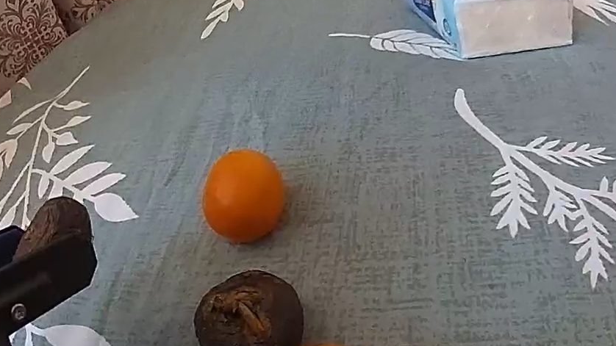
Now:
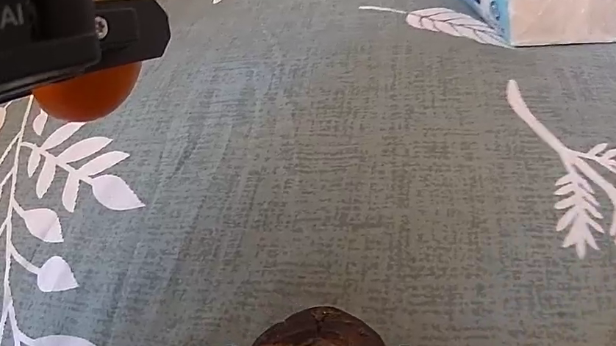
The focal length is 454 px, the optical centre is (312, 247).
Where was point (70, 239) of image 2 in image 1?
hidden
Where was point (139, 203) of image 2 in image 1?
[133, 215]
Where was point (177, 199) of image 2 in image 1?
[165, 210]
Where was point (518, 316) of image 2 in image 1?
[450, 288]
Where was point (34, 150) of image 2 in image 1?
[43, 175]
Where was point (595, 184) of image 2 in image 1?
[531, 172]
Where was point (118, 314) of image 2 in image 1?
[114, 305]
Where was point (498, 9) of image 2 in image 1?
[449, 25]
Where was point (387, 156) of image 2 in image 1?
[342, 163]
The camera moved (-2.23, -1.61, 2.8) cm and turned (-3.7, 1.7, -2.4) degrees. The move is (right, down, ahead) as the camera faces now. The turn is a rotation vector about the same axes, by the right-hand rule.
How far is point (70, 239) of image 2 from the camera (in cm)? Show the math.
Same point in image 1: hidden, so can't triangulate
Depth by eye ≈ 19.4 cm
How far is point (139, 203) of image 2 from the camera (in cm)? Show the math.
Same point in image 1: (133, 215)
Lens distortion: too large to triangulate
Depth by eye ≈ 20.1 cm
